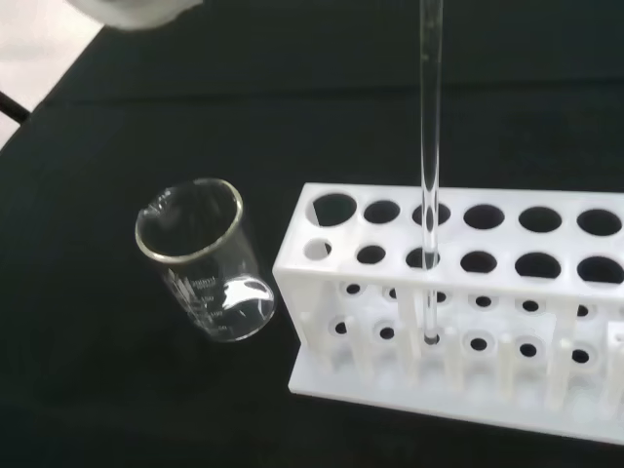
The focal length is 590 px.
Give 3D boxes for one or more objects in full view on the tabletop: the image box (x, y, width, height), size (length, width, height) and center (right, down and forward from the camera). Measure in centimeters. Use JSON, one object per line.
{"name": "glass beaker", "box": [136, 178, 139, 163], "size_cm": [6.8, 6.6, 9.8], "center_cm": [-6.5, 2.1, 39.9]}

